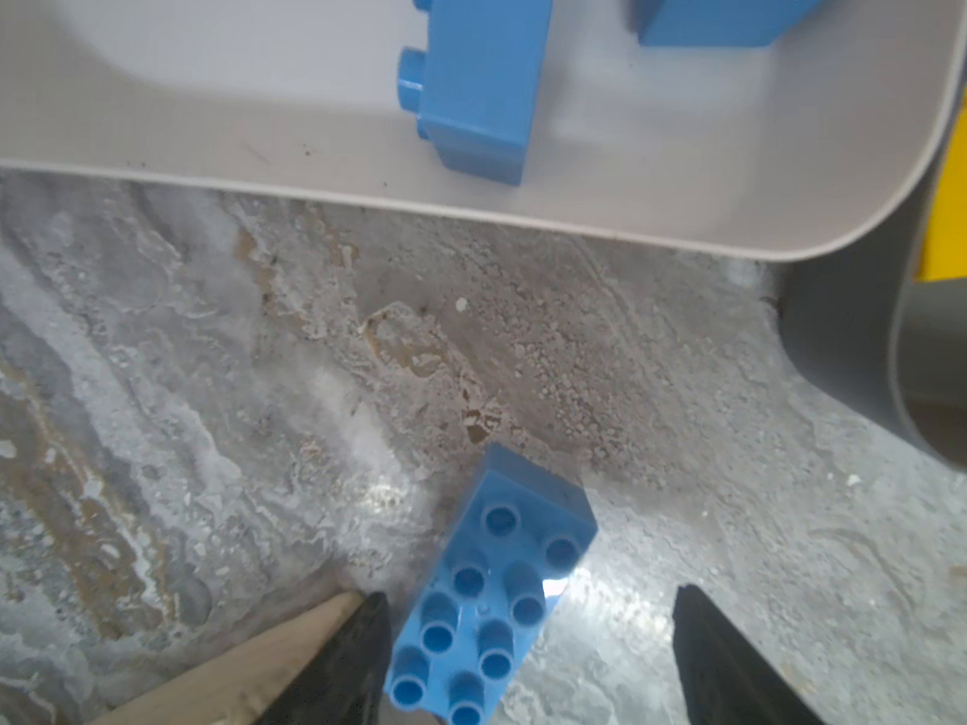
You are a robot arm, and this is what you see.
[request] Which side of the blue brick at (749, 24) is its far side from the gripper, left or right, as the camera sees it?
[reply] right
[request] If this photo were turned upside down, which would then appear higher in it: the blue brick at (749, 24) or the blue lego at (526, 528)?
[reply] the blue lego
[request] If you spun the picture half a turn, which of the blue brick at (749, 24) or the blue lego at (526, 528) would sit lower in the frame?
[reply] the blue brick
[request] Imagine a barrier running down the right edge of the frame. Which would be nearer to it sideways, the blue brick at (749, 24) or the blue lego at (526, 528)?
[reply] the blue brick
